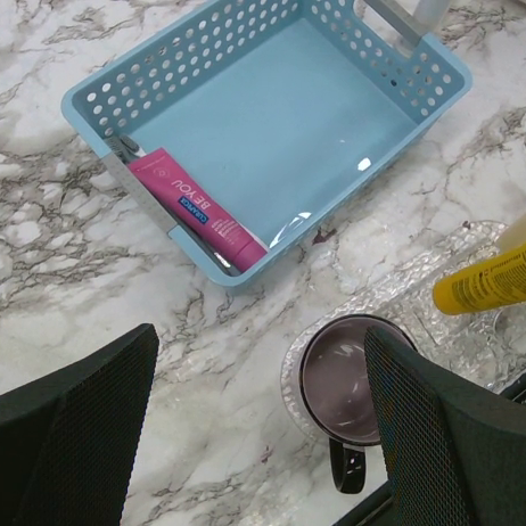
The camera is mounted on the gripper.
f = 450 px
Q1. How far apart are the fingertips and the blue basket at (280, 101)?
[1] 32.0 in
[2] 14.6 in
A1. [2]

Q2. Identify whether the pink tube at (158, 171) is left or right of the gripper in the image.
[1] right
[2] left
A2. [2]

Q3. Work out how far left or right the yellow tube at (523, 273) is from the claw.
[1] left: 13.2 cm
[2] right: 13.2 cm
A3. [2]

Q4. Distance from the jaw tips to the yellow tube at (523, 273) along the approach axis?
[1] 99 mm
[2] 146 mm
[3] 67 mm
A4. [3]

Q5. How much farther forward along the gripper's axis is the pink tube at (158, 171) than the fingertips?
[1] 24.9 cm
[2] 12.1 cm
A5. [1]

